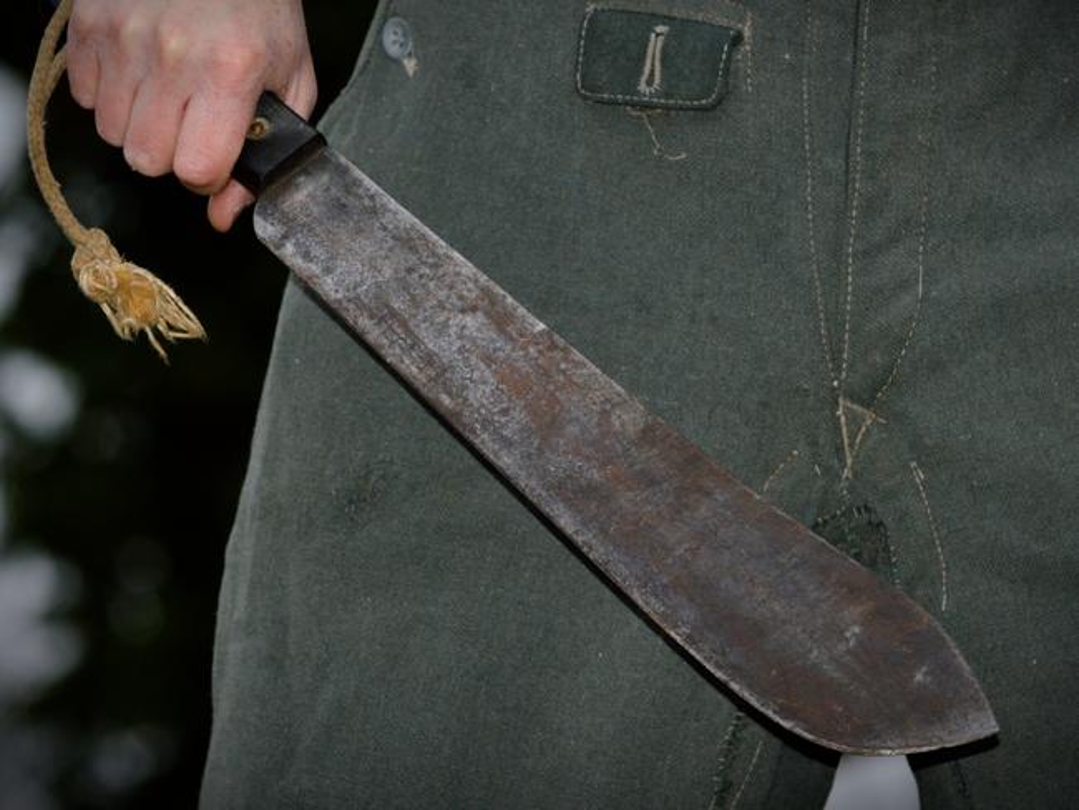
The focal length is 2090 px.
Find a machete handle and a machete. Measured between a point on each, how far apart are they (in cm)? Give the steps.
Machete handle: pixel (274, 145), depth ≈ 87.9 cm
Machete: pixel (613, 473), depth ≈ 82.6 cm
Difference in the image plane ≈ 19.6 cm
Depth difference = 87.9 - 82.6 = 5.3 cm
Total distance = √(difference in the image plane² + depth difference²) = √(19.6² + 5.3²) = 20.3 cm
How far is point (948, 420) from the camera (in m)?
0.878
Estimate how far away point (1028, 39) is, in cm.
89.3
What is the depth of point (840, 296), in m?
0.885
